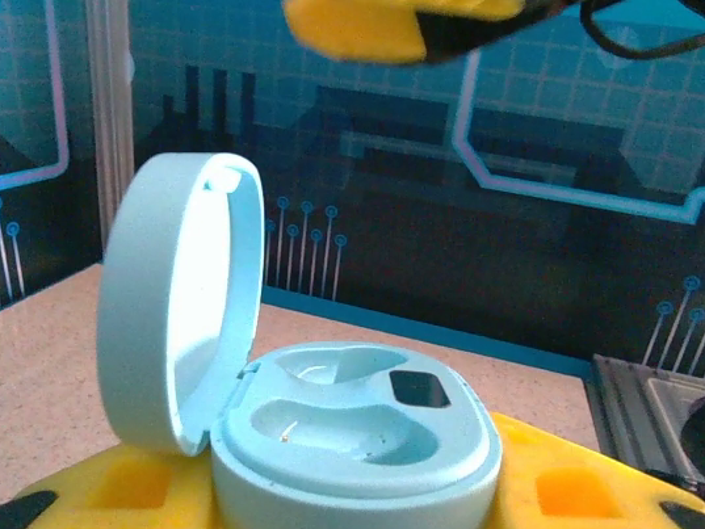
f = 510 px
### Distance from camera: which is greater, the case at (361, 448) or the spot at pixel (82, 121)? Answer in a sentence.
Comparing the spot at pixel (82, 121) and the case at (361, 448), the more distant object is the spot at pixel (82, 121).

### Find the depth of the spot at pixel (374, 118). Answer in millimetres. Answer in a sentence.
Along the camera's viewing axis, the spot at pixel (374, 118) is 653 millimetres out.

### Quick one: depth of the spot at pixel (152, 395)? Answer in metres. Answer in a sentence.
The spot at pixel (152, 395) appears at a camera distance of 0.057 metres.

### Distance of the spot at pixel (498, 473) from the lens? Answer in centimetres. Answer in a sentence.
The z-distance from the camera to the spot at pixel (498, 473) is 6.3 centimetres.

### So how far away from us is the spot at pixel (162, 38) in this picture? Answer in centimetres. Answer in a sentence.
The spot at pixel (162, 38) has a depth from the camera of 69.2 centimetres.

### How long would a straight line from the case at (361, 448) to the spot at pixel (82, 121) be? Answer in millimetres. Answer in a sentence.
Measured in 3D, the distance from the case at (361, 448) to the spot at pixel (82, 121) is 778 millimetres.

